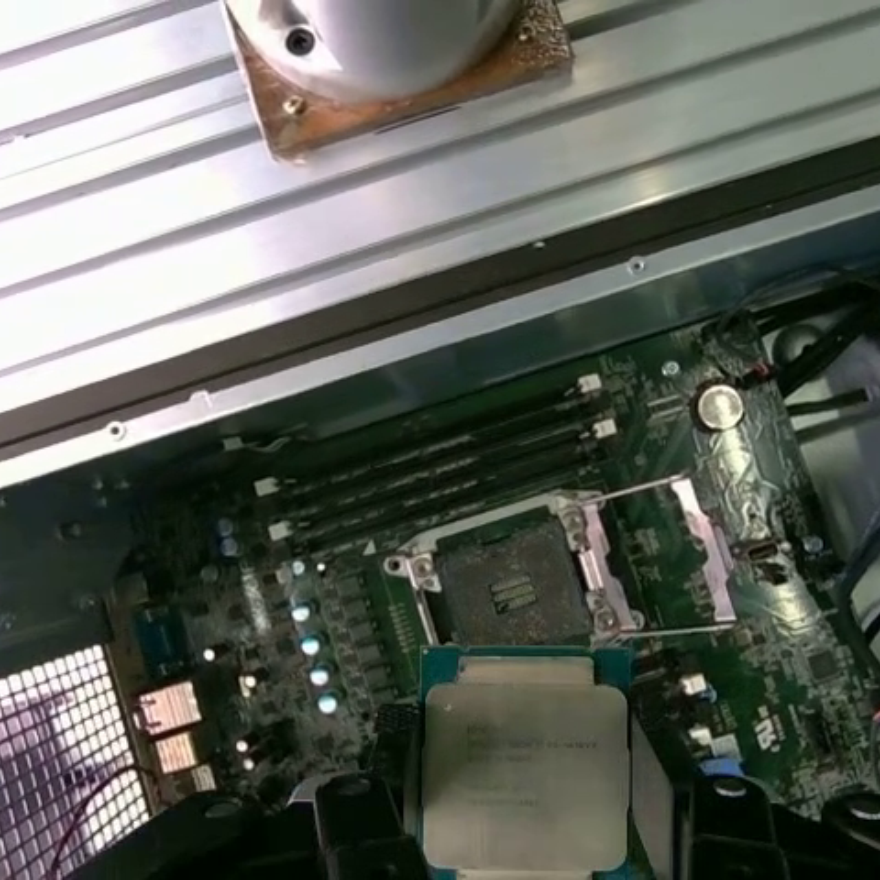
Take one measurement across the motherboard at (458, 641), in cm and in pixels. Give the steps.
Actual size ≈ 30.0 cm
Edge pixels: (146, 716), (829, 554)
Size in pixels = sqrt((829 - 146)^2 + (716 - 554)^2) = 702 px
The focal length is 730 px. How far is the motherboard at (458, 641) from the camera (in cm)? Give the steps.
Depth = focal length * actual size / size in pixels = 730 * 30.0 / 702 = 31.2 cm
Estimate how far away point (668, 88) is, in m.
0.359
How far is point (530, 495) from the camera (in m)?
0.326
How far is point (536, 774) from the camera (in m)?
0.150
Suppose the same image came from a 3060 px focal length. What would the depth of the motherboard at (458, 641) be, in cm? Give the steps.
Depth = focal length * actual size / size in pixels = 3060 * 30.0 / 702 = 130.8 cm
